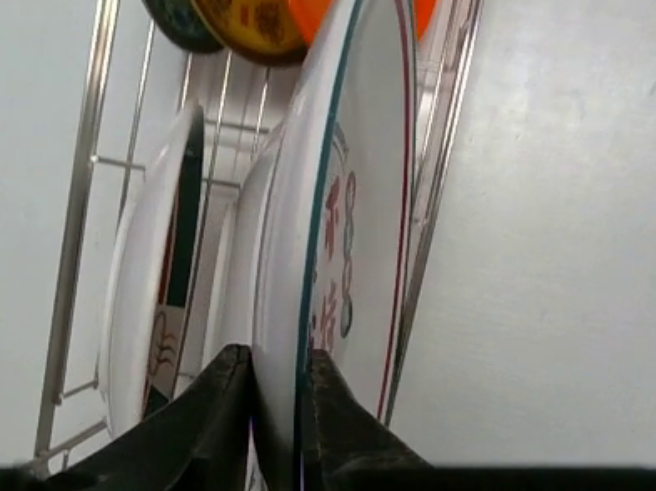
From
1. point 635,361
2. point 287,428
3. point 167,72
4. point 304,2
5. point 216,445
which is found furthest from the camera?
point 167,72

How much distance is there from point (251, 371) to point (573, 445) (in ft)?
1.163

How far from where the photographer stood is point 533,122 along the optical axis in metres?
0.421

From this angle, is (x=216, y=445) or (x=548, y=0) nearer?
(x=216, y=445)

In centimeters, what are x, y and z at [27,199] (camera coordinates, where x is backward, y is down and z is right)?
(-48.2, -3.4, -22.4)

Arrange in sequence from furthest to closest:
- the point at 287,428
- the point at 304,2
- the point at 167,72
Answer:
the point at 167,72 → the point at 304,2 → the point at 287,428

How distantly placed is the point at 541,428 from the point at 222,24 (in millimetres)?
314

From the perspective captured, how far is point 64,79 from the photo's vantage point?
47.4 centimetres

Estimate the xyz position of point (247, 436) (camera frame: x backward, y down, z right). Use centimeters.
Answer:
(-12.9, 3.8, -1.6)

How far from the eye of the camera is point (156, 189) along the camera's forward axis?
0.819ft

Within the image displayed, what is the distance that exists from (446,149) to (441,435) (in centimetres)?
18.8

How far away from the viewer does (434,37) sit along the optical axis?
421 millimetres

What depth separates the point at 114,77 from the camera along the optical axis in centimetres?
46.7

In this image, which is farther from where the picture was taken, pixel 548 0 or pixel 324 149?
pixel 548 0

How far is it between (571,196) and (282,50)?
20.0 cm

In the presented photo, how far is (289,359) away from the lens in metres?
0.129

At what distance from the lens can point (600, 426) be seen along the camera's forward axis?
0.419m

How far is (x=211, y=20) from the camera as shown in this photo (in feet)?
1.070

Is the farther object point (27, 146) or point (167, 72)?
point (27, 146)

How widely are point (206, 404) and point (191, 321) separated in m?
0.349

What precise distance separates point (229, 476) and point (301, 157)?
0.213 feet

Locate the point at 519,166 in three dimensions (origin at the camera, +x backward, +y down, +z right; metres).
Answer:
(-0.423, -0.050, 0.121)

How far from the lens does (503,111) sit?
1.391 feet
